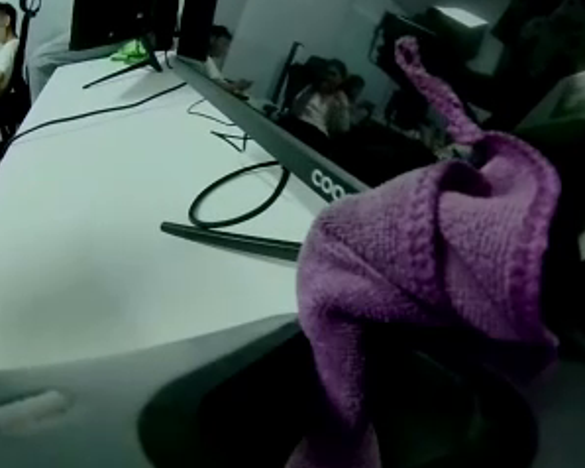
Input: Less than 200 mm between the lens and the cloth @ column 430, row 242? Return a boolean.
Output: True
Input: If I'm looking through this camera, how far away is point column 232, row 240? Answer in a sentence.
Output: The distance between the lens and point column 232, row 240 is 259 mm.
Input: Tell me which of point column 85, row 150 and point column 358, row 370 is more distant from the lens. Answer in a sentence.
Output: Out of point column 85, row 150 and point column 358, row 370, the one further from the camera is point column 85, row 150.
Input: Say the depth of point column 175, row 146. Answer in a sentence.
Output: In camera coordinates, point column 175, row 146 has a depth of 404 mm.
Input: which is deeper point column 401, row 282 or point column 209, row 152
Answer in a sentence.
Output: Of point column 401, row 282 and point column 209, row 152, the camera is farther from point column 209, row 152.
Input: Could you estimate how far point column 201, row 177 is from the camera? Answer in a sentence.
Output: The z-distance from the camera to point column 201, row 177 is 344 mm.
Input: The cloth @ column 430, row 242 to point column 401, row 282, how far? Answer in a sentence.
Output: The real-world distance between the cloth @ column 430, row 242 and point column 401, row 282 is approximately 14 mm.
